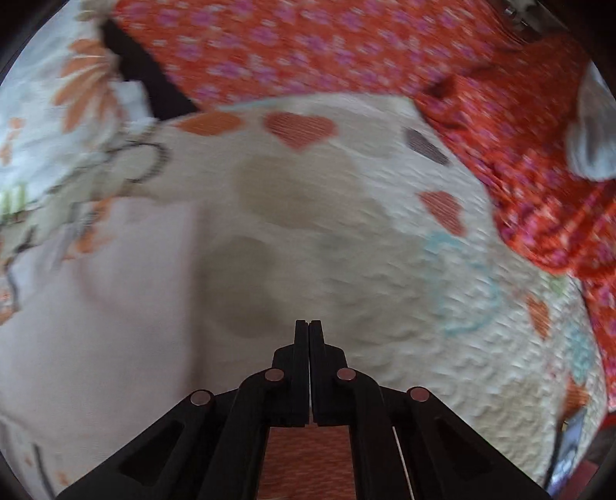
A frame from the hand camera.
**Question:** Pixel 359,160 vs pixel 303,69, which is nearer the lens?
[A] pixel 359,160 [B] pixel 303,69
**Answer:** A

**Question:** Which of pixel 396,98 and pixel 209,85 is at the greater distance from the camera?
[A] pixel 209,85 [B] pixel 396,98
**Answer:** B

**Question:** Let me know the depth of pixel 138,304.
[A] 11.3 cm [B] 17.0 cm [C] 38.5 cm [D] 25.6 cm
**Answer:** A

